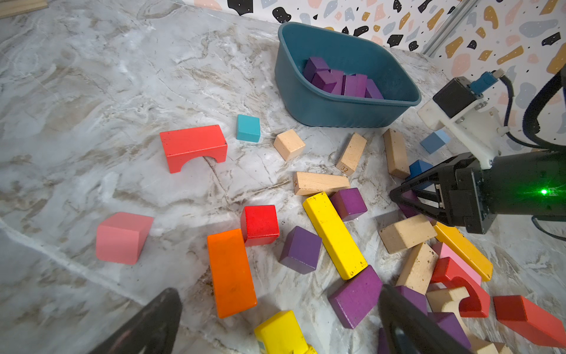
In standard image coordinates, where y grows downward, which of the orange block at (233, 283) or the red block at (191, 143) has the larger y value?
the orange block
Which side edge, left or right, would the red block at (191, 143) leave the frame through if it took the longest horizontal path out?
right
After a quarter turn clockwise, is the orange block at (233, 283) above or below the purple bar at (352, 301)?
above
From the camera's view, if the gripper moved a little rightward, would the space between it and the yellow bar at (346, 257) get larger or smaller?
smaller
In top-left-origin pixel coordinates, is the y of the orange block at (233, 283) minus the y of the red block at (191, 143) positive or negative?
positive
Which piece, left or right, would the red block at (191, 143) land in if the picture were sliced top to bottom at a point between the purple bar at (352, 301) and the red block at (191, 143)?
left
